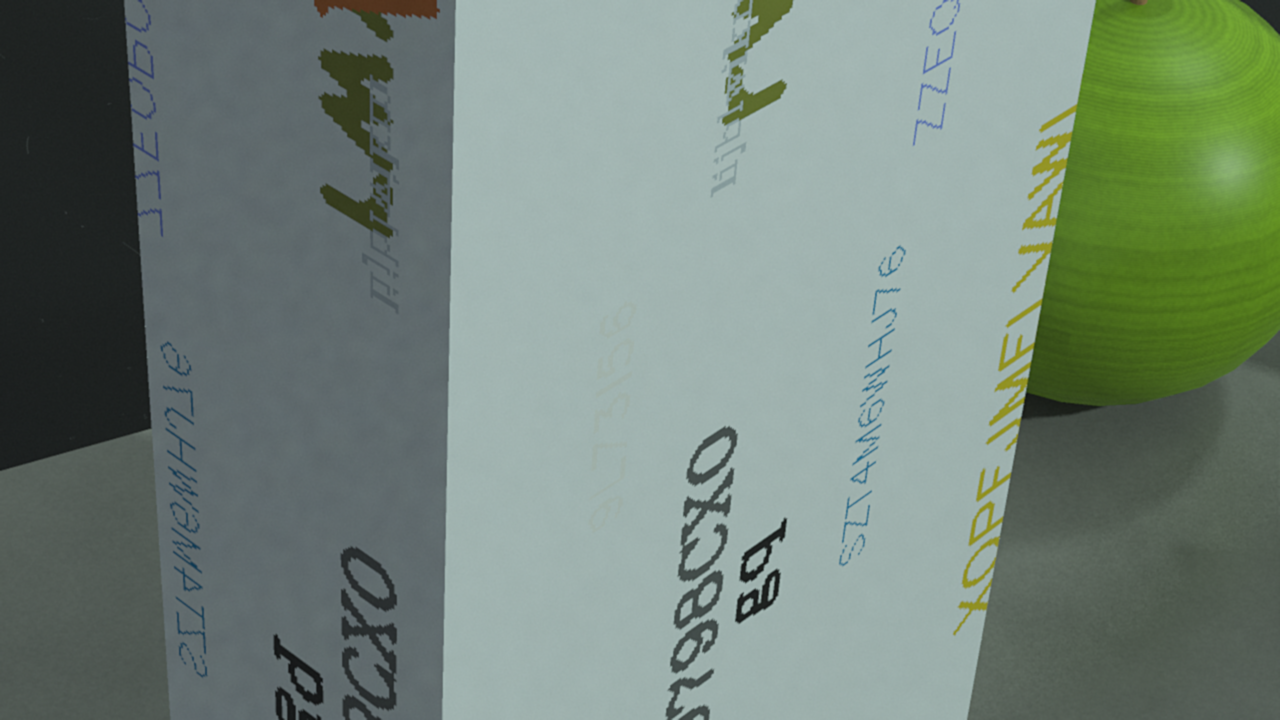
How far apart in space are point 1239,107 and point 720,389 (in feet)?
0.48

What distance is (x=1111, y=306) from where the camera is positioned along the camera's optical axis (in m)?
0.38

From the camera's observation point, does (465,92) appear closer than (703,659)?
Yes

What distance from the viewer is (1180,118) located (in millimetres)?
371

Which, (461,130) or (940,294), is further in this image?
(940,294)

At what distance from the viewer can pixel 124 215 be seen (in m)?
1.57

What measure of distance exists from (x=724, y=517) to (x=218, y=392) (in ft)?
0.17

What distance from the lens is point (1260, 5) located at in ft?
6.04

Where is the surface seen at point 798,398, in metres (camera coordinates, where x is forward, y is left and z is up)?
(0.266, -0.015, -0.004)

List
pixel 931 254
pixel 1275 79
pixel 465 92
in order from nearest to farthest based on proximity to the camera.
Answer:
pixel 465 92 → pixel 931 254 → pixel 1275 79

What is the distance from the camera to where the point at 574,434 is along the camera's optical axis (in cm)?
23.8

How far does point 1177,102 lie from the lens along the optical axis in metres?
0.37

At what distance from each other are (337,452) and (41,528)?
150mm

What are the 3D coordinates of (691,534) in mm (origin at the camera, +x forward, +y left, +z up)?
(262, -5, -17)

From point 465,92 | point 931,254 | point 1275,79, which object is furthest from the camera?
point 1275,79

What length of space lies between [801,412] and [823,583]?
1.11 inches

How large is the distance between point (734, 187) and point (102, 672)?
5.82 inches

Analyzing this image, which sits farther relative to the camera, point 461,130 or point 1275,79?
point 1275,79

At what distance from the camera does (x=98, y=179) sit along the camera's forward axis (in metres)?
1.59

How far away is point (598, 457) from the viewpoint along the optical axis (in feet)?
0.80

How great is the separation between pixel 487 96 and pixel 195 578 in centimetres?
7.7

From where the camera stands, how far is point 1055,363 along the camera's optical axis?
38.6 centimetres

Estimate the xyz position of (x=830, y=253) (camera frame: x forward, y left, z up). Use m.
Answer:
(0.258, -0.018, 0.010)
